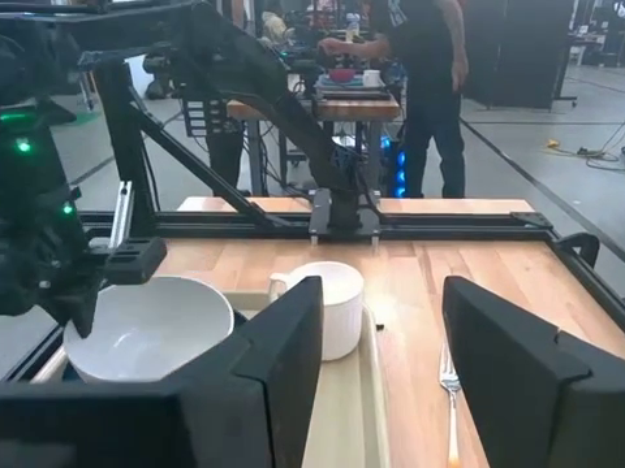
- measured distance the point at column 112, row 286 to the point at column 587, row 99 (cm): 613.1
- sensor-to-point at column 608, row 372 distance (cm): 5.7
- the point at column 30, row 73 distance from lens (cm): 31.0
